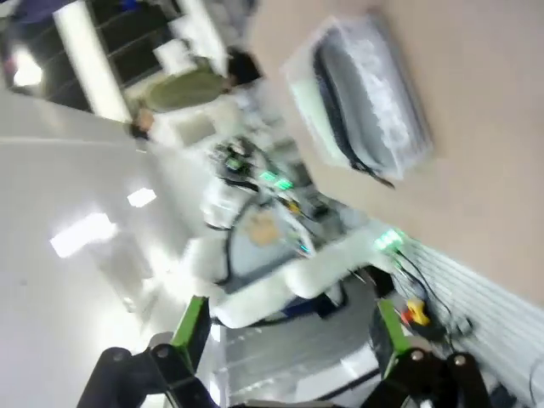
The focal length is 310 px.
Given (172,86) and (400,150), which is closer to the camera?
(400,150)

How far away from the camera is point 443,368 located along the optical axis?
0.323 ft

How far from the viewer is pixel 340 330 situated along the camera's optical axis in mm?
3483

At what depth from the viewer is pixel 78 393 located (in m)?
1.403

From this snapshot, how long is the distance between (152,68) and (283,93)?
15.062 ft

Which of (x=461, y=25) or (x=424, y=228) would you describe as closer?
(x=461, y=25)

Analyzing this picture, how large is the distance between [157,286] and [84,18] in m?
4.136

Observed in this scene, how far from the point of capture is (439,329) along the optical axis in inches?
34.41

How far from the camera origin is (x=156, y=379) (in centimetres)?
10.3

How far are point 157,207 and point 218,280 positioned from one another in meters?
4.018

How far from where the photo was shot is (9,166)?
1.716 m

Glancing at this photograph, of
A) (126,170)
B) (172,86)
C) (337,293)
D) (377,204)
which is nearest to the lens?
(377,204)

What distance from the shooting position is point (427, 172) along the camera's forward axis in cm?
41.6

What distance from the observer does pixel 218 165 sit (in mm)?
1001

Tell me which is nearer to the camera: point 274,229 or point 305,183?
point 305,183

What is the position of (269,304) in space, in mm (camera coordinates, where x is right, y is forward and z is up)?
(-10, 915, -290)

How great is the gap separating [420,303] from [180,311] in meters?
3.309

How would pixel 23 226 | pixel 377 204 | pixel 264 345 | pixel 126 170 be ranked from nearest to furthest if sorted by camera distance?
pixel 377 204 < pixel 23 226 < pixel 264 345 < pixel 126 170

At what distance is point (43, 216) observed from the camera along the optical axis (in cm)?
196.0

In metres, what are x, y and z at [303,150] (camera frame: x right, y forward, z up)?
(0.106, 1.047, 0.206)

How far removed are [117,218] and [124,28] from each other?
3243mm

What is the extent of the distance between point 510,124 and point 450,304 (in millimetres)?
709

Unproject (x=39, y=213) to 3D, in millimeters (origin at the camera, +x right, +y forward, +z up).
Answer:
(-1824, 1917, -27)
